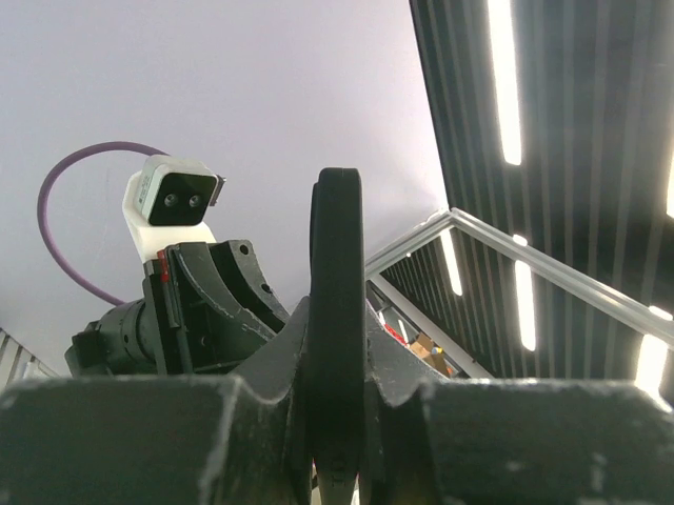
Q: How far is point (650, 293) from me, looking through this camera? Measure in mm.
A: around 2067 millimeters
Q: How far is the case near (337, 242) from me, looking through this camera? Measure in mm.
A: around 97 millimeters
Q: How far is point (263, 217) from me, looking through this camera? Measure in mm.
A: around 826 millimeters
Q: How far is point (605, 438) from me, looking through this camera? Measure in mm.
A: around 30 millimeters
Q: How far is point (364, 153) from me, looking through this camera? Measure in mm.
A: around 867 millimeters
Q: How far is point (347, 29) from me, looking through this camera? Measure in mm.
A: around 738 millimeters
